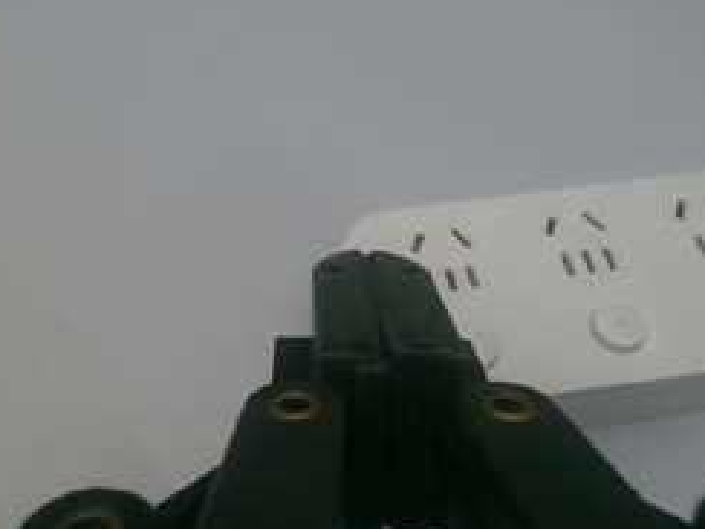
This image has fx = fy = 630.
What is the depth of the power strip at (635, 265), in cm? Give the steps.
Actual size ≈ 7.1 cm
Edges: (625, 183), (654, 413)
Apparent size = sqrt((654 - 625)^2 + (413 - 183)^2) = 232 px
Distance = focal length * actual size / apparent size = 630 * 7.1 / 232 = 19.3 cm
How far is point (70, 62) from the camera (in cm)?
29.4
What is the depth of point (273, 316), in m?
0.216
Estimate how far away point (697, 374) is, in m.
0.166
